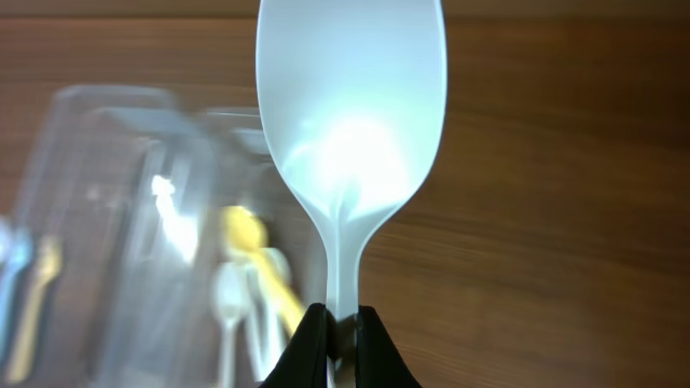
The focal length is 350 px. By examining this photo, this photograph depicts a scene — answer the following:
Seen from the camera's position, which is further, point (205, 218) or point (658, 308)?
point (205, 218)

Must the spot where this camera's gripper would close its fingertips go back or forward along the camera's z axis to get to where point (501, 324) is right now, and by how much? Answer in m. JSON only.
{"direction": "forward", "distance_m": 0.214}

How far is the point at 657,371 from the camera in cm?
28.2

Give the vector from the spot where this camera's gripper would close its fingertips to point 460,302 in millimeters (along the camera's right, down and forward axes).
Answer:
(109, 65, 224)

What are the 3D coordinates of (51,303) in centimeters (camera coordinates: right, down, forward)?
(-32.8, 12.5, 39.0)

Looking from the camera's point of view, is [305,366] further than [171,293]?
No

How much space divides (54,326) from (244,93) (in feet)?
1.10

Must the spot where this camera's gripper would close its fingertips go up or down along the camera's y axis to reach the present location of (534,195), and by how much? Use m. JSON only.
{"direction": "up", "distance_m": 0.032}

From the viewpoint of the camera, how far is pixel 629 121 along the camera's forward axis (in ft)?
1.08

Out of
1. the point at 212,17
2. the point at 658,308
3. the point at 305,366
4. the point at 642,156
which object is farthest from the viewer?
the point at 212,17

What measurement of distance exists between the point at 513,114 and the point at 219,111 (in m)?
0.32

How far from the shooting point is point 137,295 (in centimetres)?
37.4

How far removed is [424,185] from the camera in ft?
1.14

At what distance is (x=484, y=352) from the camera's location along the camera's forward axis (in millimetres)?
306

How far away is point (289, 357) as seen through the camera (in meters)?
0.06

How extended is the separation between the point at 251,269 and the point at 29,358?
269 mm

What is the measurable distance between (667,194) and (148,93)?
1.835 ft

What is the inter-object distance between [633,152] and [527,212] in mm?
112

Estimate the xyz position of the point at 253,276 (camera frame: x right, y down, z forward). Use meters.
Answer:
(-0.090, 0.086, 0.357)

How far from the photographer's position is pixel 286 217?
365 mm

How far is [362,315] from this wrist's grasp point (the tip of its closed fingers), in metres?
0.01

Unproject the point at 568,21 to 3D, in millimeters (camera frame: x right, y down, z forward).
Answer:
(236, -178, 360)

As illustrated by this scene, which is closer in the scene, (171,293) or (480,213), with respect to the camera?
(480,213)

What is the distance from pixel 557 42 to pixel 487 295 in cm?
26.7

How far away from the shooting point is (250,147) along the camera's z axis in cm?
39.0

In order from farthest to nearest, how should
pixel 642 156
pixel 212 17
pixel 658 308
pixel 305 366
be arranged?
pixel 212 17 > pixel 642 156 > pixel 658 308 > pixel 305 366

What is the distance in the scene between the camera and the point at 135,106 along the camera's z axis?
0.43 meters
